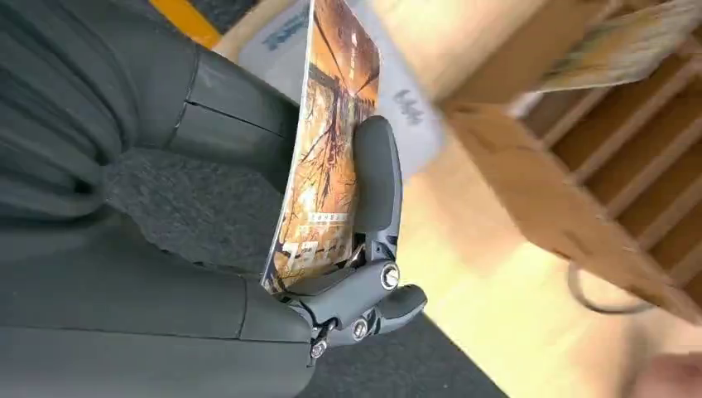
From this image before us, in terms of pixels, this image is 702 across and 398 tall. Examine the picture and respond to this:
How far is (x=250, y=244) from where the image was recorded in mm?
1084

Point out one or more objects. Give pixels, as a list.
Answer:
- card [327, 149]

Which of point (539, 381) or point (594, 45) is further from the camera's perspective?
point (539, 381)

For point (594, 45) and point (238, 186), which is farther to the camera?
point (238, 186)

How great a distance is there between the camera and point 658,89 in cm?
19.5

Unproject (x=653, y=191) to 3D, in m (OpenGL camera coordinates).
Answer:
(0.179, 0.006, -0.210)

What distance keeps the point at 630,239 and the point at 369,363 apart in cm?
121.6

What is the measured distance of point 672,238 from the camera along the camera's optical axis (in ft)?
0.676

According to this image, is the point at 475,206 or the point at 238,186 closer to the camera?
the point at 475,206

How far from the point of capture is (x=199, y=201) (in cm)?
99.7

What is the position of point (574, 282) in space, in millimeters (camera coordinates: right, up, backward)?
(219, -79, -349)

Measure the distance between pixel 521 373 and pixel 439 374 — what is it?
1127 millimetres

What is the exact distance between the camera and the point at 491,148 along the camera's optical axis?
0.240 m

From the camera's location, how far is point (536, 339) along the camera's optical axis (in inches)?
14.15

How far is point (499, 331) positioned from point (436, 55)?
0.259 meters

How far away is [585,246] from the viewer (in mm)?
234

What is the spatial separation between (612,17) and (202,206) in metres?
0.989

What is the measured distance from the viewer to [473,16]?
0.249 metres
